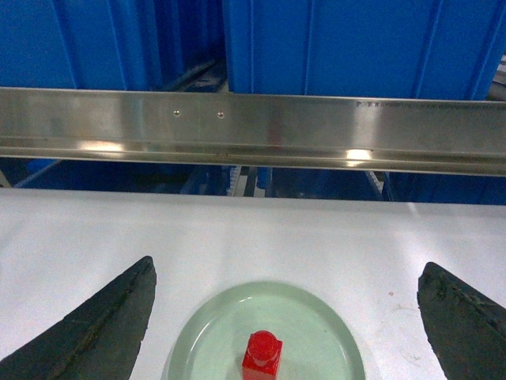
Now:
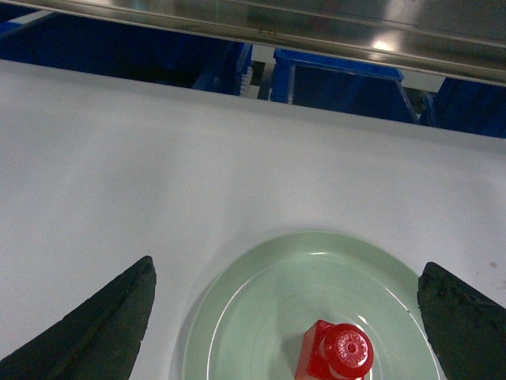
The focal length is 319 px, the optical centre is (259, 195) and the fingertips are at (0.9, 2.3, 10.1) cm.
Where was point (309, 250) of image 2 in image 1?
[256, 295]
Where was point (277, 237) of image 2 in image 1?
[234, 287]
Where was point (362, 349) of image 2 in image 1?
[271, 344]
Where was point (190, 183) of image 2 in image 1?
[179, 258]
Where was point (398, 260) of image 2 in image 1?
[315, 295]
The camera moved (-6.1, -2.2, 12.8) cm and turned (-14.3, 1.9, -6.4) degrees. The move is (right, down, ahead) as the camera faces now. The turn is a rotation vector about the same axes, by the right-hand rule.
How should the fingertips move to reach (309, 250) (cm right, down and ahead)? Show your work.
In image 1: (256, 295)
Lens distortion: small
Corrected for the turn = (256, 295) rotated by (14.3, -1.9, 6.4) degrees = (239, 211)
Shift in x = 239 - 309 = -70 px
Pixels from centre = 239 - 259 = -20 px
Depth = (focal length * move right - pixels from centre * move ahead) / shift = (319 * (-6.1) - (-20) * 12.8) / (-70) = (-1945.9 - (-256)) / (-70) = -1689.9 / (-70) = 24.1 cm
Right of the camera = (x - centre x) * depth / focal length = (309 - 259) * 24.1 / 319 = 3.8 cm
Down from the camera = (y - centre y) * depth / focal length = (250 - 195) * 24.1 / 319 = 4.2 cm
Offset = (right, down, depth) - fingertips = (3.8, 4.2, 24.1) - (0.9, 2.3, 10.1) = (2.9, 1.9, 14.0) cm
Between the fingers? no
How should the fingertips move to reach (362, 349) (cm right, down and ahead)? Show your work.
In image 1: (271, 344)
Lens distortion: small
Corrected for the turn = (271, 344) rotated by (14.3, -1.9, 6.4) degrees = (249, 255)
Shift in x = 249 - 362 = -113 px
Pixels from centre = 249 - 259 = -10 px
Depth = (focal length * move right - pixels from centre * move ahead) / shift = (319 * (-6.1) - (-10) * 12.8) / (-113) = (-1945.9 - (-128)) / (-113) = -1817.9 / (-113) = 16.1 cm
Right of the camera = (x - centre x) * depth / focal length = (362 - 259) * 16.1 / 319 = 5.2 cm
Down from the camera = (y - centre y) * depth / focal length = (349 - 195) * 16.1 / 319 = 7.8 cm
Offset = (right, down, depth) - fingertips = (5.2, 7.8, 16.1) - (0.9, 2.3, 10.1) = (4.3, 5.5, 6.0) cm
Between the fingers? no
